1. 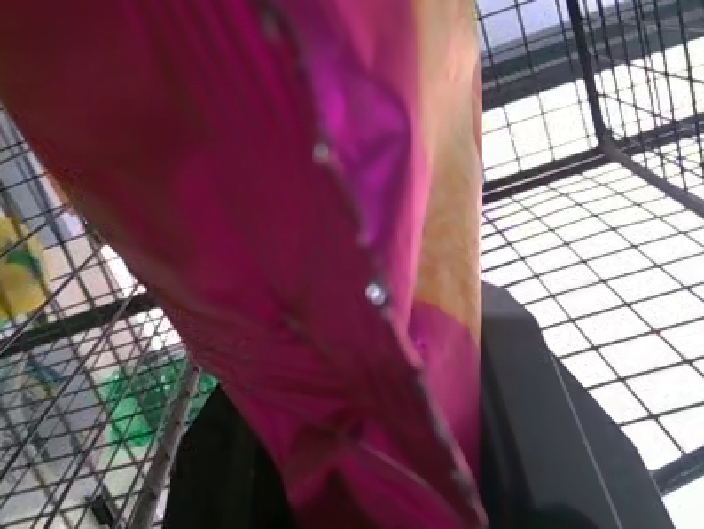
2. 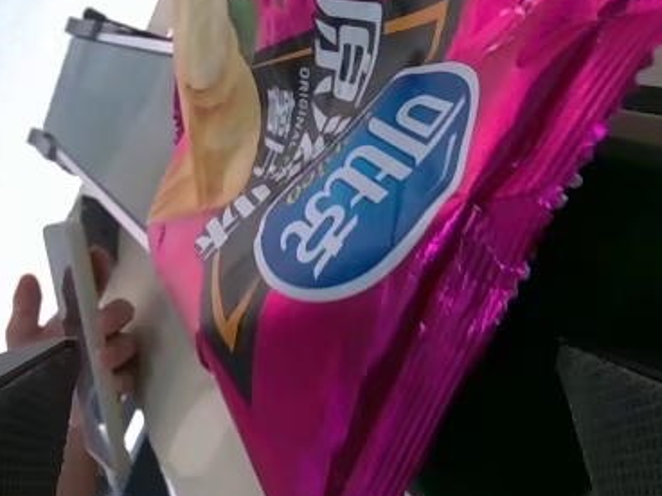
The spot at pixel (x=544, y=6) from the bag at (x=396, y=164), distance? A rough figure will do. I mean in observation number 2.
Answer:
I'd say 29 mm.
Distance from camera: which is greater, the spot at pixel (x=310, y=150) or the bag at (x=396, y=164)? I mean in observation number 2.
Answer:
The spot at pixel (x=310, y=150) is further.
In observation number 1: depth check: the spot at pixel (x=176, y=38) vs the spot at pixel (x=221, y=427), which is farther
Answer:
The spot at pixel (x=221, y=427) is farther.
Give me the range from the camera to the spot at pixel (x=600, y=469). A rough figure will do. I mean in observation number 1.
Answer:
The spot at pixel (x=600, y=469) sits about 64 mm away.
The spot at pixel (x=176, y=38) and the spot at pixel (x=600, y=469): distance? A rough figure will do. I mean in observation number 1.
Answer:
Roughly 51 mm.
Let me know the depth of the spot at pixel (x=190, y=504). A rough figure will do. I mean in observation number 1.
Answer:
62 mm.
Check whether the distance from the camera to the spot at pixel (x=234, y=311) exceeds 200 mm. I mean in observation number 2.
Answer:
no
